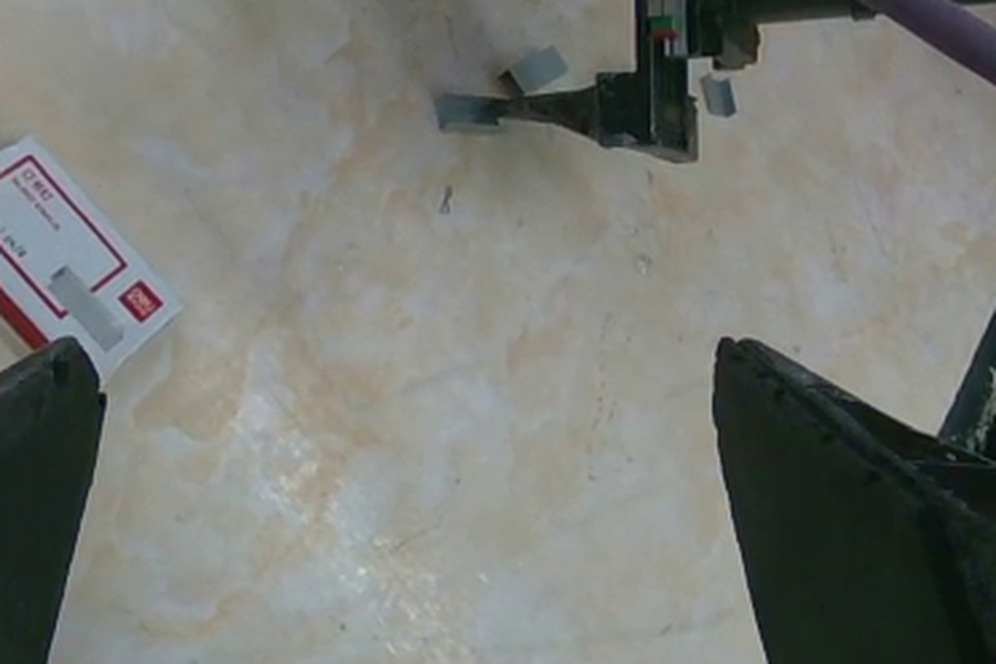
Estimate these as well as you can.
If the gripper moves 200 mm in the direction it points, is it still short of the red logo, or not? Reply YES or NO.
NO
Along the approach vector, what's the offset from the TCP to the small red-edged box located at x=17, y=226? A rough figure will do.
106 mm
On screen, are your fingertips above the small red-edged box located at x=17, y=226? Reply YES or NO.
NO
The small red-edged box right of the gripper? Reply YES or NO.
NO
